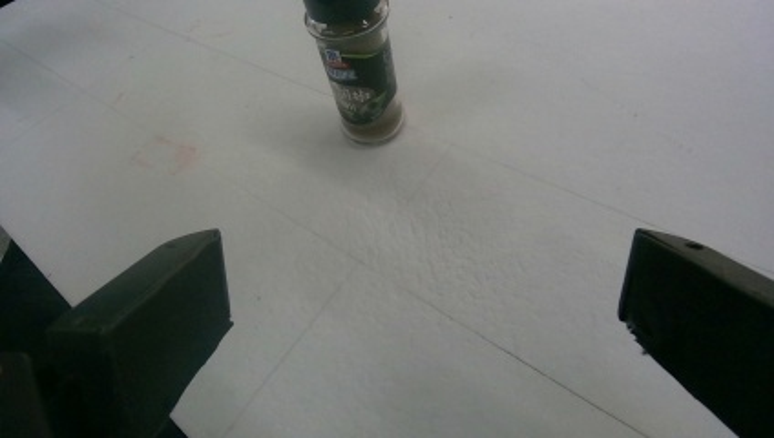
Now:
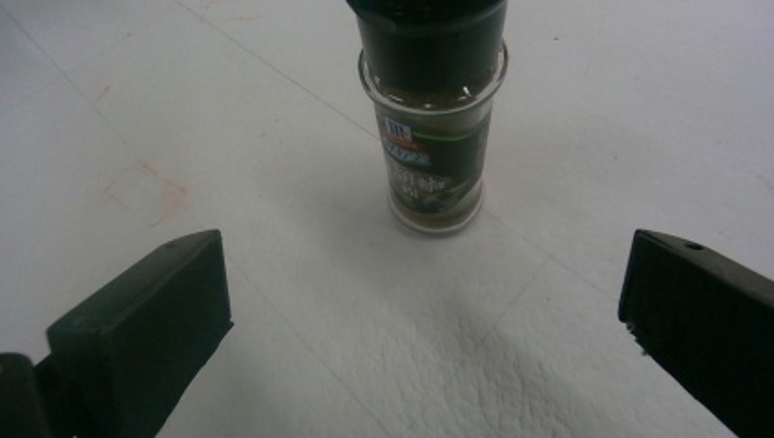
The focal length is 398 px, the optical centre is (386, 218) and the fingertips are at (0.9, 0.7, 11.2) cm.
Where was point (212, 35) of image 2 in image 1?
[198, 49]
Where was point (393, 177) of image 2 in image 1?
[338, 102]
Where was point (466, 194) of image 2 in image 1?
[387, 104]
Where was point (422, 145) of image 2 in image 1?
[348, 63]
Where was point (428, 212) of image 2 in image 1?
[365, 122]
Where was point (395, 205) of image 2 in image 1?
[345, 127]
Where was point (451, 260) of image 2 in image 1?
[387, 157]
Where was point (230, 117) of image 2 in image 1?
[221, 99]
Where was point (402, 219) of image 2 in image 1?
[351, 137]
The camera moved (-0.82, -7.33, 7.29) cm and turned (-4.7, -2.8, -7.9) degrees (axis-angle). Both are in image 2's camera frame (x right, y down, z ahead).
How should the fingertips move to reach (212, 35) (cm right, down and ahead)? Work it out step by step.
Match in image 1: (198, 49)
Lens distortion: small
Corrected for the turn = (198, 49) rotated by (4.7, 2.8, 7.9) degrees = (242, -11)
Disparity in y = -11 - 35 = -46 px
Pixels from centre = -11 - 218 = -229 px
Depth = (focal length * move down - pixels from centre * move ahead) / disparity = (398 * (-7.33) - (-229) * 7.29) / (-46) = (-2917.34 - (-1669.41)) / (-46) = -1247.93 / (-46) = 27.1 cm
Right of the camera = (x - centre x) * depth / focal length = (212 - 386) * 27.1 / 398 = -11.8 cm
Down from the camera = (y - centre y) * depth / focal length = (35 - 218) * 27.1 / 398 = -12.5 cm
From the fingertips = (right, down, depth) - fingertips = (-11.8, -12.5, 27.1) - (0.9, 0.7, 11.2) = (-12.7, -13.2, 15.9) cm
Between the fingers? no
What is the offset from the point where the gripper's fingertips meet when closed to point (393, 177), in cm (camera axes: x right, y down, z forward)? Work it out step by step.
Match in image 1: (338, 102)
Lens distortion: small
Corrected for the turn = (338, 102) rotated by (4.7, 2.8, 7.9) degrees = (376, 62)
Disparity in y = 62 - 177 = -115 px
Pixels from centre = 62 - 218 = -156 px
Depth = (focal length * move down - pixels from centre * move ahead) / disparity = (398 * (-7.33) - (-156) * 7.29) / (-115) = (-2917.34 - (-1137.24)) / (-115) = -1780.1 / (-115) = 15.5 cm
Right of the camera = (x - centre x) * depth / focal length = (393 - 386) * 15.5 / 398 = 0.3 cm
Down from the camera = (y - centre y) * depth / focal length = (177 - 218) * 15.5 / 398 = -1.6 cm
From the fingertips = (right, down, depth) - fingertips = (0.3, -1.6, 15.5) - (0.9, 0.7, 11.2) = (-0.6, -2.3, 4.3) cm
Between the fingers? no
